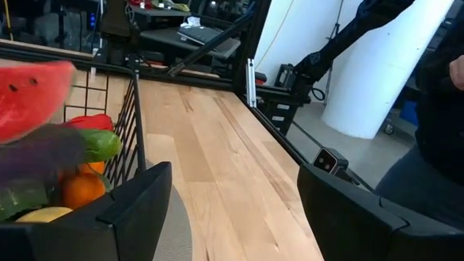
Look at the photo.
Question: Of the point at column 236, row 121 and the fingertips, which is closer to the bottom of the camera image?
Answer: the fingertips

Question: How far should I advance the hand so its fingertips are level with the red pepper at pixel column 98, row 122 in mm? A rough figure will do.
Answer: 219

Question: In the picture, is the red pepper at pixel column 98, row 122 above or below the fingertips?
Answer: above

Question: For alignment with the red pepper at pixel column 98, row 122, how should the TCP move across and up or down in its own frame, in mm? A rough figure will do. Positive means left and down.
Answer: +160, +49

